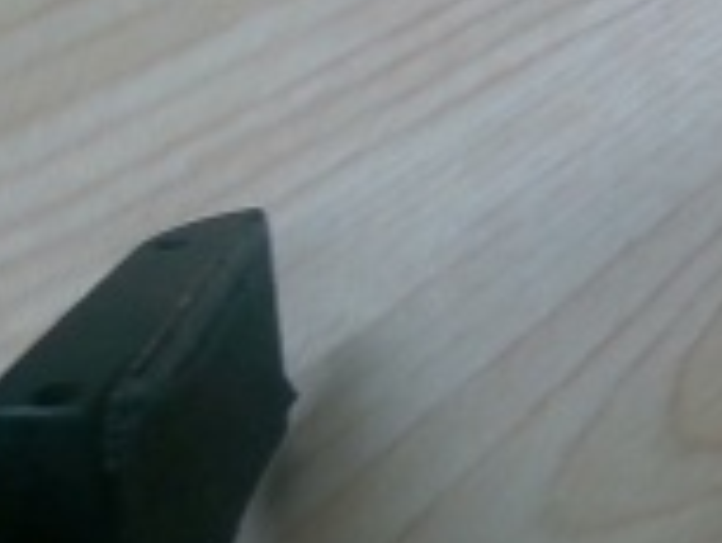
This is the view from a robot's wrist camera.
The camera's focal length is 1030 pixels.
Of point <63, 469> and point <714, 44>, the camera is closer to point <63, 469>.
By my estimate, point <16, 11> is 14 centimeters from the camera.
Comparing point <205, 285> and point <247, 535>, the more distant object is point <247, 535>.
The image puts point <77, 535> at a depth of 7 centimeters.
Point <601, 342> appears at a camera distance of 10 centimeters.
Taking depth into account, point <205, 285> and point <77, 535> are 2 centimeters apart.
